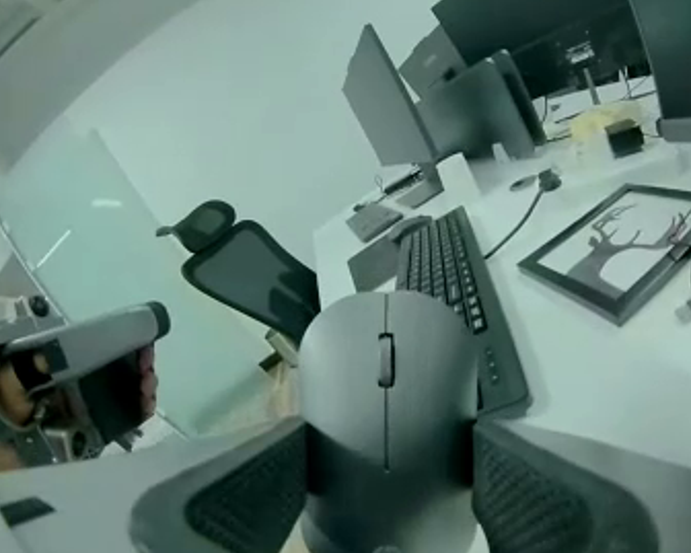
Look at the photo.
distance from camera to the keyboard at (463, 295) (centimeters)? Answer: ~33.1 centimetres
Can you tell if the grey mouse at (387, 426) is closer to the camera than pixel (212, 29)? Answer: yep
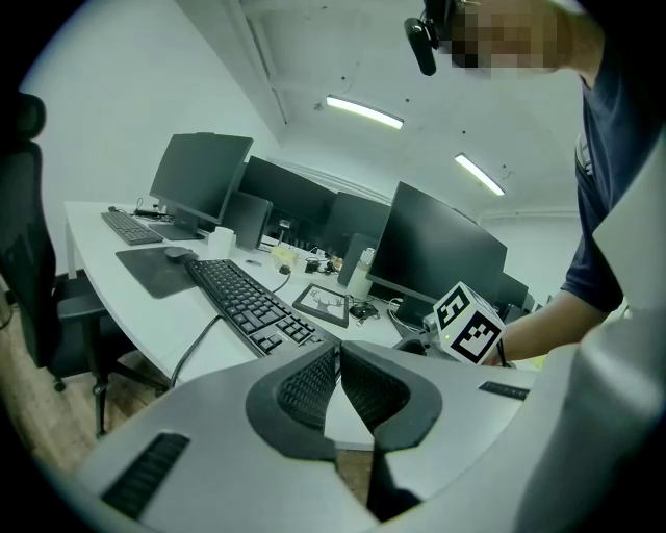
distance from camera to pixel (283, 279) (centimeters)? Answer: ~53.6 centimetres
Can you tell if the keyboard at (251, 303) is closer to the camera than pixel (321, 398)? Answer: nope
